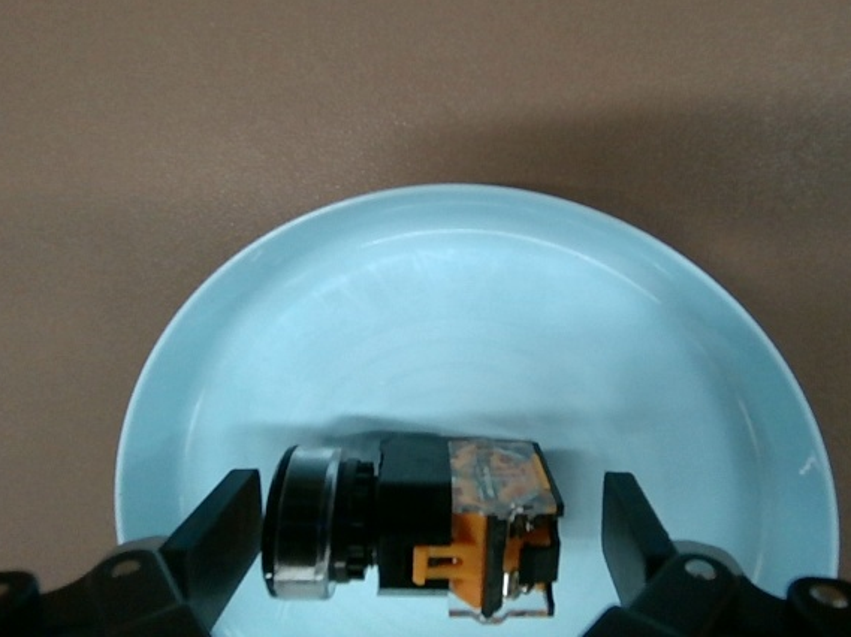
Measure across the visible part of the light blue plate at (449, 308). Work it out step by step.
Real span ≈ 16.9 cm
Edges: (129, 411), (808, 411)
Span in the image = 808 - 129 = 679 px
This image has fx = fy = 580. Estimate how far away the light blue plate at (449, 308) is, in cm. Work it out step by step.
Distance = focal length × real span / span in the image = 580 × 16.9 / 679 = 14.4 cm
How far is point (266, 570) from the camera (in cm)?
12.9
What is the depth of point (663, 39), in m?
0.140
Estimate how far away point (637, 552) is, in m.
0.119
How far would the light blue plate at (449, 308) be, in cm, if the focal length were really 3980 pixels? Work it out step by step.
Distance = focal length × real span / span in the image = 3980 × 16.9 / 679 = 99.1 cm
